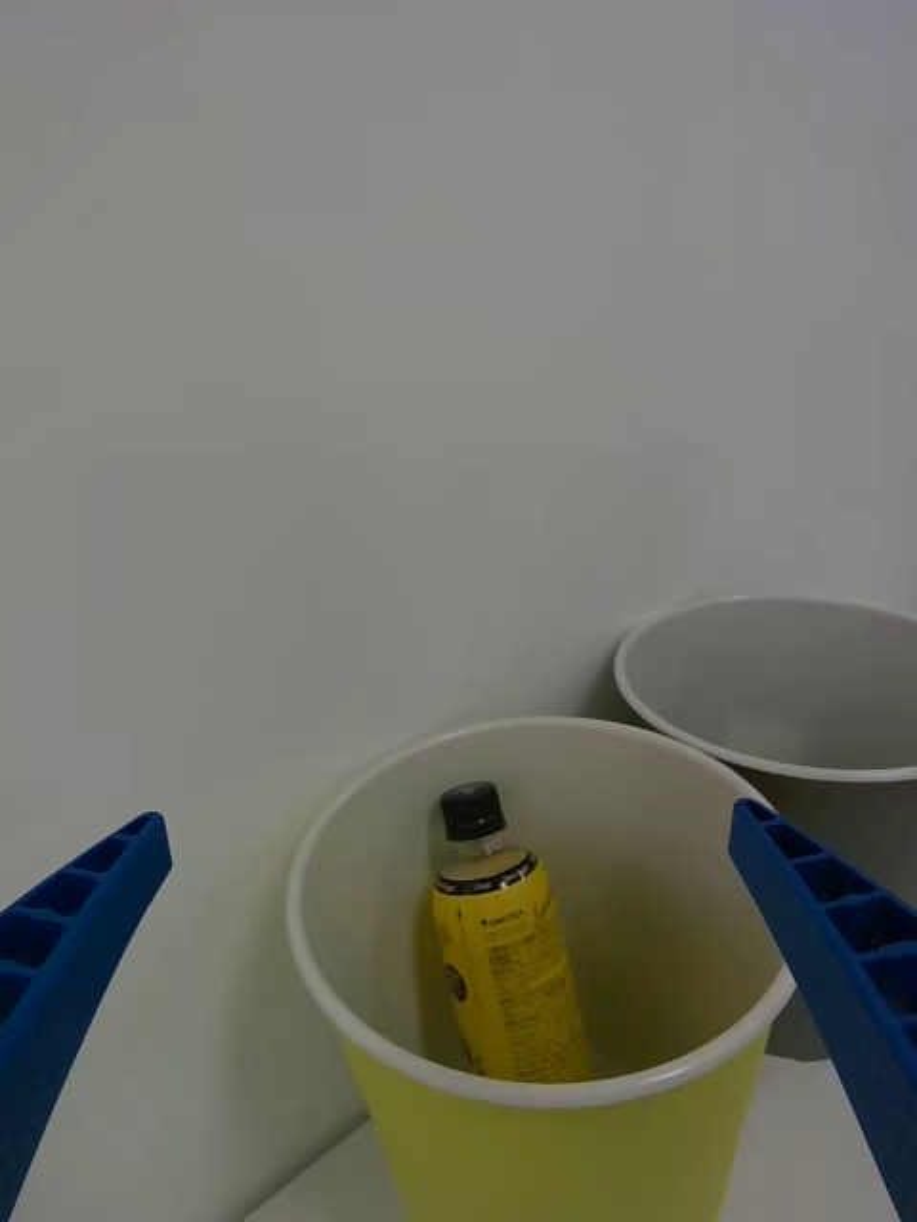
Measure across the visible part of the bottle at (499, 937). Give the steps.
True span ≈ 5.8 cm
Edge pixels: (442, 951), (557, 924)
Span in pixels = sqrt((557 - 442)^2 + (951 - 924)^2) = 118 px
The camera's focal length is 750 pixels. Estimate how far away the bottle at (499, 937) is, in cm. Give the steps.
Depth = focal length * true span / span in pixels = 750 * 5.8 / 118 = 36.9 cm
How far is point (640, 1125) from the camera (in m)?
0.232
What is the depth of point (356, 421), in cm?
32.8
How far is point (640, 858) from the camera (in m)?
0.390
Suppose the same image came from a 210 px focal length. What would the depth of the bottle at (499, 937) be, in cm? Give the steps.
Depth = focal length * true span / span in pixels = 210 * 5.8 / 118 = 10.3 cm
